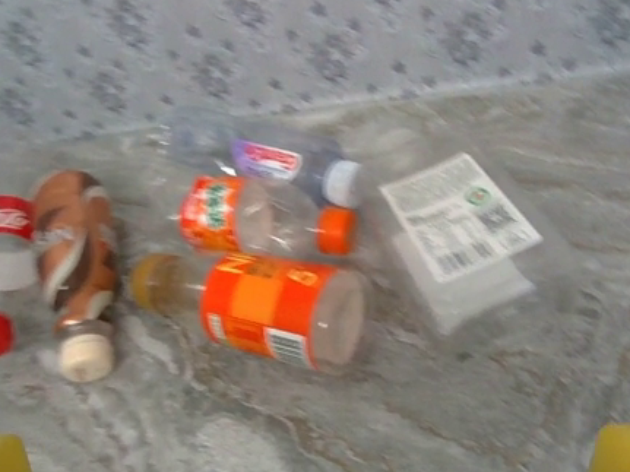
how far from the white label seen at (464,225) are the gripper tips right now
(in centimeters)

25 centimetres

Please say if the orange cap seen at (336,227) is on the left or right of the tool.

right

Tell me the distance between the camera and the orange cap seen at (336,227). (in centimeters)

36 centimetres

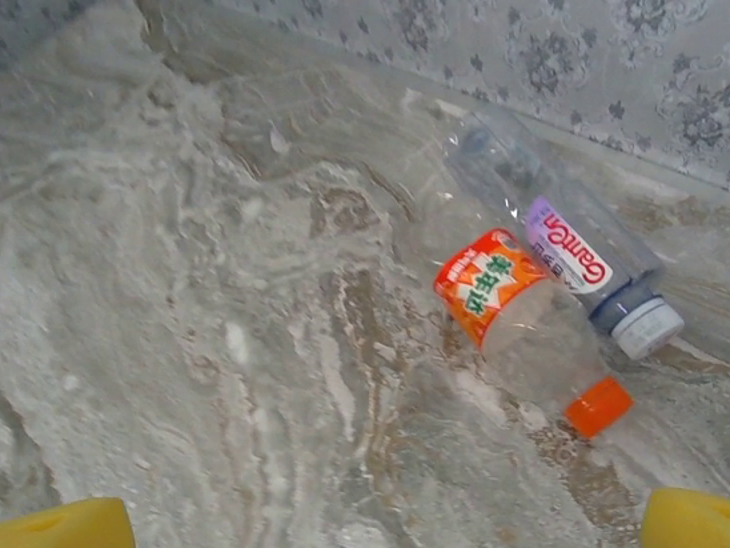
how far from the purple-and-white label are the gripper tips right now
(in centimeters)

22 centimetres

Please say if the orange cap is on the left or right of the tool.

right

Tell me the distance between the camera and the orange cap. (in centimeters)

25 centimetres

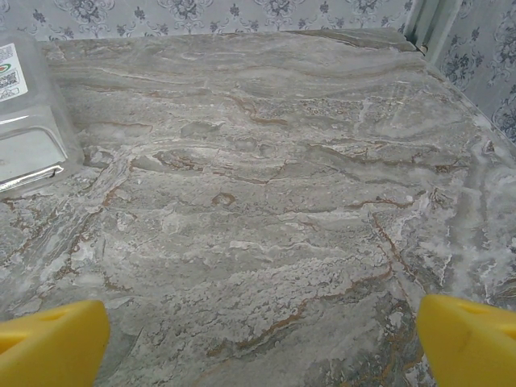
how far from the printed white label are the gripper tips right now
(in centimeters)

21 centimetres

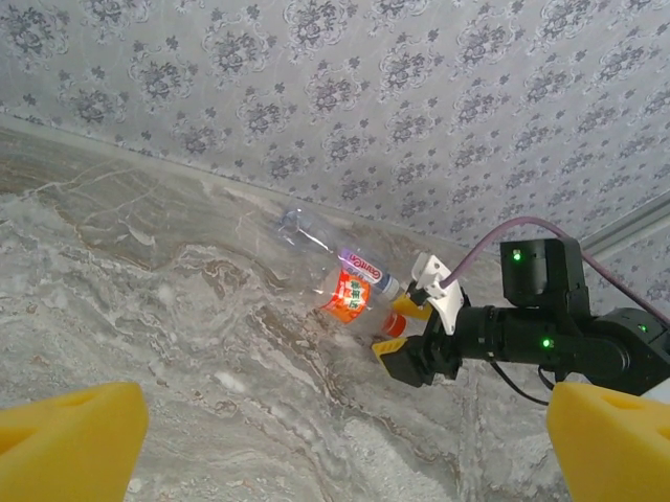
how far from the orange cap are the gripper tips right now
(in centimeters)

44 centimetres

